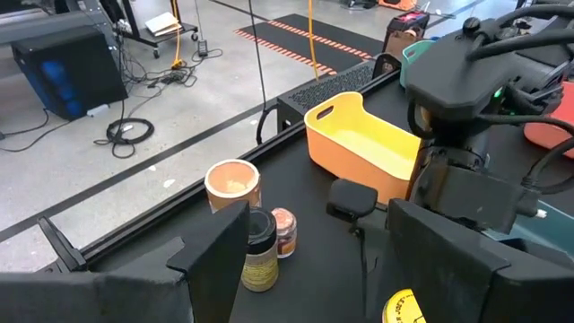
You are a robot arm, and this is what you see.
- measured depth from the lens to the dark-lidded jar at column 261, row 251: 0.273 metres
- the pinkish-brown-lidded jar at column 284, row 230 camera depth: 0.331 metres
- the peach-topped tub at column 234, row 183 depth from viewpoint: 0.331 metres
